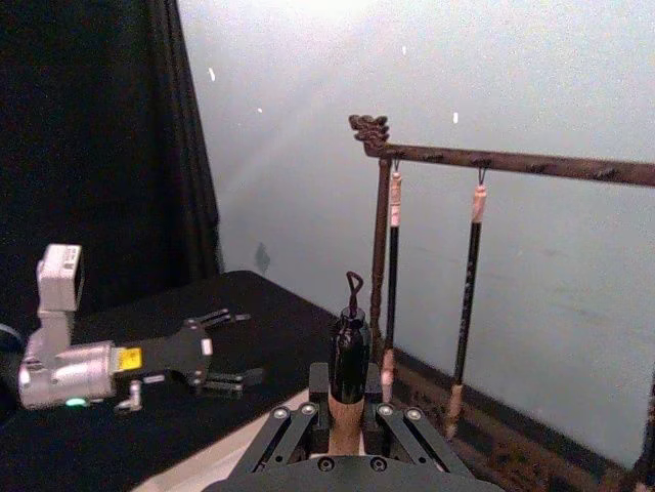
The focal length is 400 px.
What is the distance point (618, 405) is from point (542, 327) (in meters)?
0.10

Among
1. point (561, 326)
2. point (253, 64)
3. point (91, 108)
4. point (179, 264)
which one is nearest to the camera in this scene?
point (561, 326)

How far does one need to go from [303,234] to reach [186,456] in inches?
17.07

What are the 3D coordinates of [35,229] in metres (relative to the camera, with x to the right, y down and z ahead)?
(-0.592, -0.035, 0.815)

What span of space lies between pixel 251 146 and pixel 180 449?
1.902 ft

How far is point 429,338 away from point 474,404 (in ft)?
0.36

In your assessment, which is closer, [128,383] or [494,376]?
[128,383]

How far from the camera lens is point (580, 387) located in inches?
17.87

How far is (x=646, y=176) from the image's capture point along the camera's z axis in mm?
233

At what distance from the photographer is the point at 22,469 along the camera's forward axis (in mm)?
456

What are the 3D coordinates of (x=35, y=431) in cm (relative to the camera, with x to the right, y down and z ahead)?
(-37.1, 23.6, 51.2)

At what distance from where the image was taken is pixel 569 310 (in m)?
0.44

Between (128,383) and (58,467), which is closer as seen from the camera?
(128,383)

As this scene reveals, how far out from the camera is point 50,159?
0.81 meters

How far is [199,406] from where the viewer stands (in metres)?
0.55

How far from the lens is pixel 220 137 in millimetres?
926

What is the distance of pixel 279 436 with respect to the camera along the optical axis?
12.4 centimetres

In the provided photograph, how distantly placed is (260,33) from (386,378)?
62.3 cm

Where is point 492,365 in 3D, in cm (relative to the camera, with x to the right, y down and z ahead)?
(22.4, 15.9, 53.5)

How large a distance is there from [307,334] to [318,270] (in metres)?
0.13

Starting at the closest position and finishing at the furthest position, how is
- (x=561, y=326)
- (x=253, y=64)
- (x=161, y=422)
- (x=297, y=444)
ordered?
(x=297, y=444), (x=561, y=326), (x=161, y=422), (x=253, y=64)

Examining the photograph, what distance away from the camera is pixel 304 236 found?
78.3 centimetres

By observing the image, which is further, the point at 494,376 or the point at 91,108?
the point at 91,108
